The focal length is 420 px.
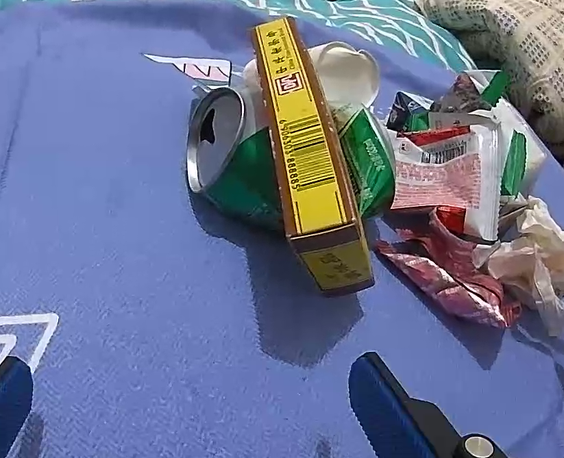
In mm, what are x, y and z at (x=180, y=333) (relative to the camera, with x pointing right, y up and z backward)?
(-38, -40, -154)

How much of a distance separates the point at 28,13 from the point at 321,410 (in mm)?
454

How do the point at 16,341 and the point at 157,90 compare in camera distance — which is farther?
the point at 157,90

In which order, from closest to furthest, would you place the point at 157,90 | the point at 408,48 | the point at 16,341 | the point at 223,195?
1. the point at 16,341
2. the point at 223,195
3. the point at 157,90
4. the point at 408,48

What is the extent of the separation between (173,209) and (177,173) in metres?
0.032

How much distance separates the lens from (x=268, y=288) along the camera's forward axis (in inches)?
7.28

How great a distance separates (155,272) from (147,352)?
3.9cm

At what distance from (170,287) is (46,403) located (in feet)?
0.230

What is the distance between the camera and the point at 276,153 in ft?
0.522

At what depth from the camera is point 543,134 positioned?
0.710 meters

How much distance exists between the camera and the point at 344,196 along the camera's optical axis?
0.146m

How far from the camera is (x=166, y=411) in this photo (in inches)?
5.08

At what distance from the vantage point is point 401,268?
0.217m

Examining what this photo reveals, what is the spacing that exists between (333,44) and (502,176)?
0.138 meters

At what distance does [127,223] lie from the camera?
188mm

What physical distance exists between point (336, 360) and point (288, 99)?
109 millimetres

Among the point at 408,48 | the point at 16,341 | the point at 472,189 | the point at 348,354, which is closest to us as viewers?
the point at 16,341

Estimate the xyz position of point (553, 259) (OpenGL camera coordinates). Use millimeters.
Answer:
(154, -14, -200)

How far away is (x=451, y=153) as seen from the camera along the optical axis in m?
0.236

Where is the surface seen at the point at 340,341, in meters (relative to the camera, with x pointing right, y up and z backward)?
(0.026, -0.047, -0.176)

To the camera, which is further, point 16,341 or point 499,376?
point 499,376

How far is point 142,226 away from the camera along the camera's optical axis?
18.9 centimetres
